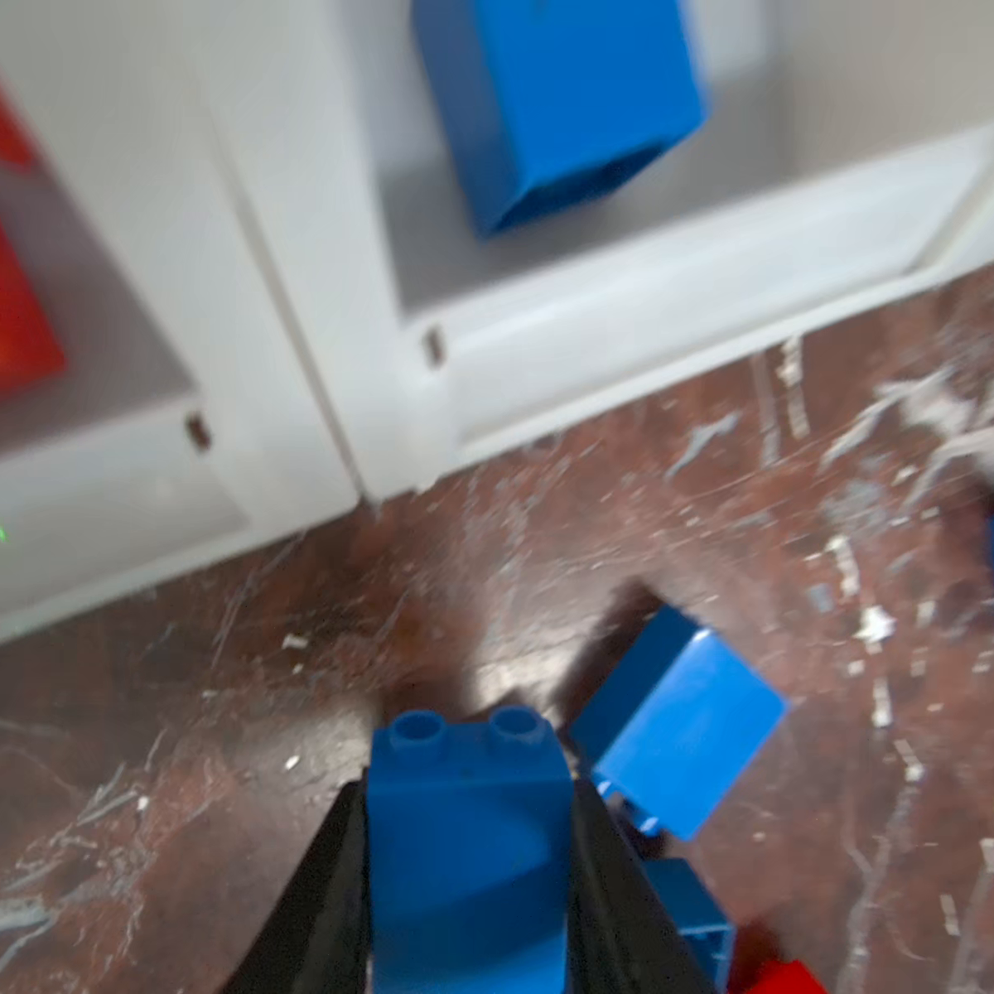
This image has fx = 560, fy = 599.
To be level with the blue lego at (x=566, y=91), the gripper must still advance 33 millimetres.
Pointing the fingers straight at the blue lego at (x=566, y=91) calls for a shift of 14 millimetres to the right and 100 millimetres up.
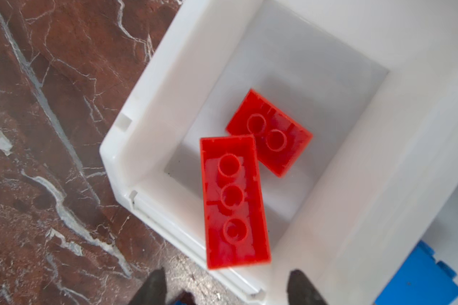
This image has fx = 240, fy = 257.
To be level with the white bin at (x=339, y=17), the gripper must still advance 102 millimetres.
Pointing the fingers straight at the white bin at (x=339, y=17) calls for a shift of 68 millimetres to the right and 84 millimetres up.
